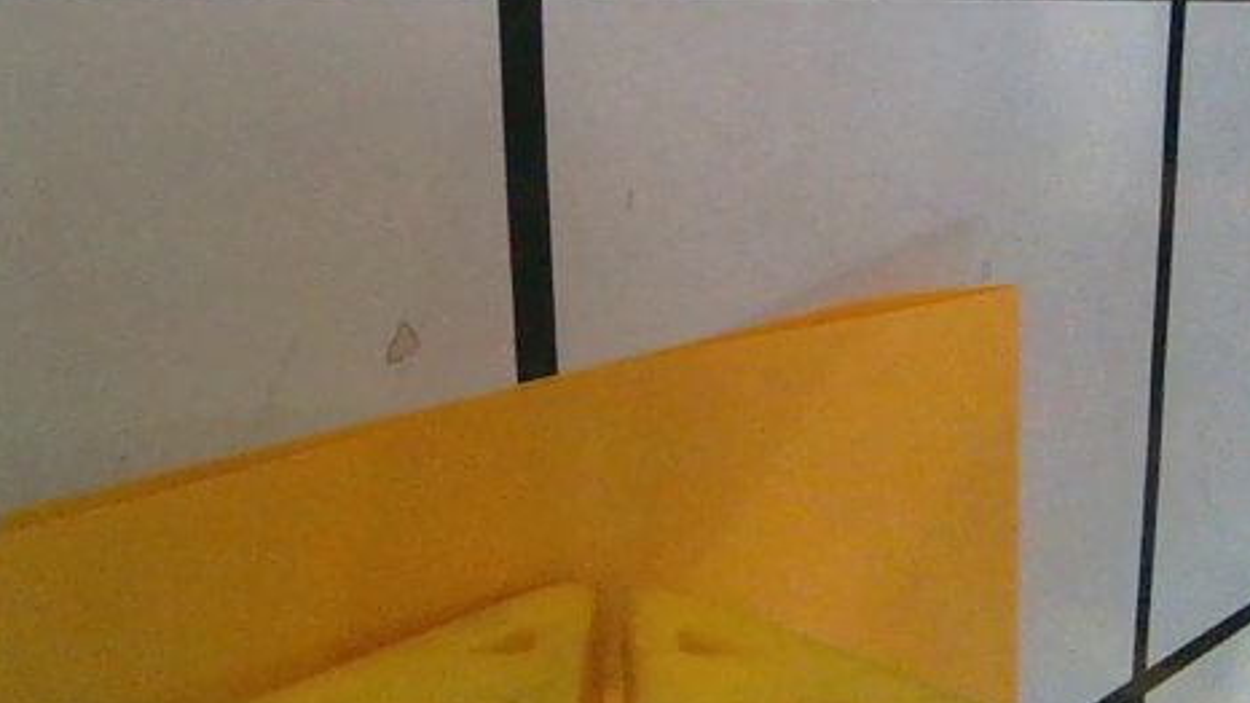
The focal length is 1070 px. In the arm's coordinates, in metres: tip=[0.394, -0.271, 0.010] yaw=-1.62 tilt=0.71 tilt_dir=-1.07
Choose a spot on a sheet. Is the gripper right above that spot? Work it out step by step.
Sheet: pixel (540, 497)
Going straight down, the gripper lands at: (594, 627)
Gap right in the image ≈ -0.007 m
Gap up in the image ≈ 0.015 m
Image right, in the arm's axes = (cos(yaw), sin(yaw)) = (cos(-1.62), sin(-1.62)) = (-0.049, -0.999)
Image up, in the arm's axes = (-sin(yaw), cos(yaw)) = (0.999, -0.049)
Move = gap right · image right + gap up · image up = -0.007 · (-0.049, -0.999) + 0.015 · (0.999, -0.049) = (0.015, 0.006) m
New position = tip + move = (0.394, -0.271) + (0.015, 0.006) = (0.409, -0.265) m
Length of the move = √(0.015² + 0.006²) = 0.016 m
Lined up (within 0.02 m)? 0.016 < 0.02, so yes
